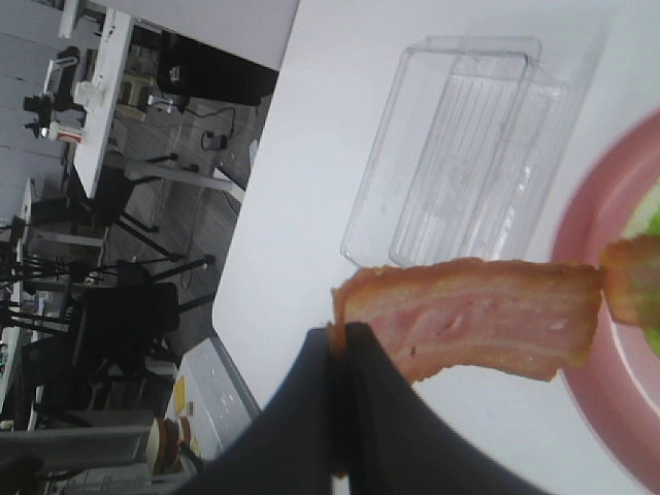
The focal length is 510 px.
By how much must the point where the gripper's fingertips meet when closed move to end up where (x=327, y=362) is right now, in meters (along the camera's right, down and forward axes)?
(-0.001, -0.006, -0.022)

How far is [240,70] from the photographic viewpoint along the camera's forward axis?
172.3 centimetres

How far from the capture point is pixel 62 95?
2270 mm

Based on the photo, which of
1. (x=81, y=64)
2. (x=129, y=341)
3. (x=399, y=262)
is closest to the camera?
(x=399, y=262)

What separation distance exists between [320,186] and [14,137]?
3613 millimetres

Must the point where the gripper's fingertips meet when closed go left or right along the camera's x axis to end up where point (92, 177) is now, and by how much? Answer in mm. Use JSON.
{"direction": "left", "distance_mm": 922}

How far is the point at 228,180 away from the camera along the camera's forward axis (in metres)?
2.614

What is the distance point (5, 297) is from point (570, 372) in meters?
2.892

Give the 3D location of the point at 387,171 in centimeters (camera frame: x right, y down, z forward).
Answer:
(5.1, -5.1, 46.1)

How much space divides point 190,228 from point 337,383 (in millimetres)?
3067

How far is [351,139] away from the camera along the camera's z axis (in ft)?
1.817

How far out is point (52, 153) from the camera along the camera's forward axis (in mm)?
3618

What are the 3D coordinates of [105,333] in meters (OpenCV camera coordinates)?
(-0.897, 0.416, 2.073)

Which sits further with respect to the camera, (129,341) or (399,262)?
(129,341)

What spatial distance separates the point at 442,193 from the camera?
42.7 cm

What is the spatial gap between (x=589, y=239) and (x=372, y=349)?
0.246 meters

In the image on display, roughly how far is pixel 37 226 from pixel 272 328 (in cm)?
277.0

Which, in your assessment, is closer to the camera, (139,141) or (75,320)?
(75,320)

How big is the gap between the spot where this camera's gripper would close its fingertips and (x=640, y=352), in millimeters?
231

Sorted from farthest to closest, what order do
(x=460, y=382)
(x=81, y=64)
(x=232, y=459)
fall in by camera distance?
1. (x=81, y=64)
2. (x=460, y=382)
3. (x=232, y=459)

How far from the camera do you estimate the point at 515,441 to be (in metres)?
0.338

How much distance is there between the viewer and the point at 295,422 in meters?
0.079

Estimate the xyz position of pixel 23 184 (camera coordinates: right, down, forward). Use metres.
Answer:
(-2.096, -0.308, 3.555)

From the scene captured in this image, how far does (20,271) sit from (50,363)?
68.8 centimetres

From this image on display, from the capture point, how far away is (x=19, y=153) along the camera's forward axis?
11.523ft

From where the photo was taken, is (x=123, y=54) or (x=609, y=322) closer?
(x=609, y=322)

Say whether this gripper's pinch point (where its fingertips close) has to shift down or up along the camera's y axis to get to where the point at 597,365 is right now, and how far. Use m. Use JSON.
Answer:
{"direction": "down", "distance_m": 0.045}
